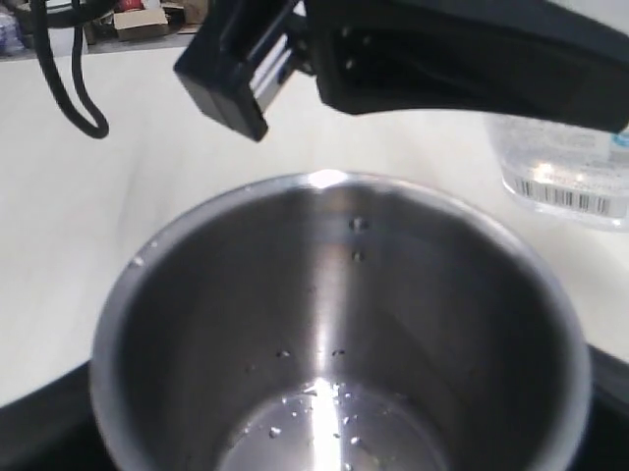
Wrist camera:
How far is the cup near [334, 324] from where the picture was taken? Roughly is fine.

0.12 meters

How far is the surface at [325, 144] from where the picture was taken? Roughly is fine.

0.34 meters

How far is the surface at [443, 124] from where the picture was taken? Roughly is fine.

0.36 meters

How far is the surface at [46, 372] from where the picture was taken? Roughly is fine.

0.20 meters

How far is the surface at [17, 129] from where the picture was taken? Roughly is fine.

0.38 meters

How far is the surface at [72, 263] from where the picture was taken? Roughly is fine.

0.25 meters

